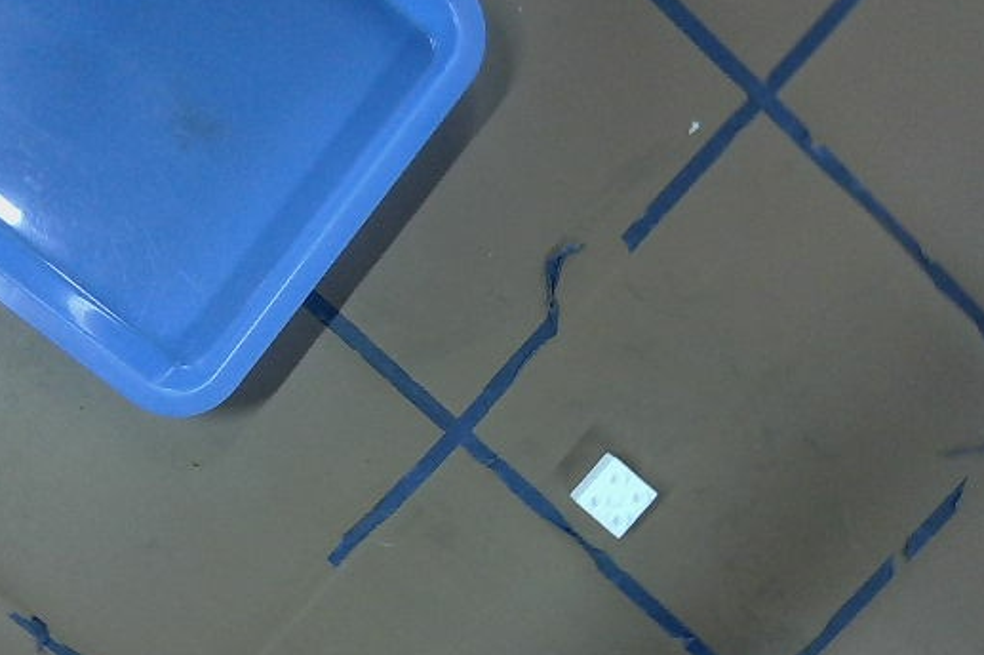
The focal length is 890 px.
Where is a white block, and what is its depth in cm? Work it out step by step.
Pixel: (611, 492)
Edges: (588, 473), (638, 517)
Size in the image = √((638 - 588)² + (517 - 473)²) = 67 px
True size ≈ 3.5 cm
Depth = focal length × true size / size in the image = 890 × 3.5 / 67 = 46.5 cm
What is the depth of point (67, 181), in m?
0.461
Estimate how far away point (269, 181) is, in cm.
46.5
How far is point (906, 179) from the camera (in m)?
0.475
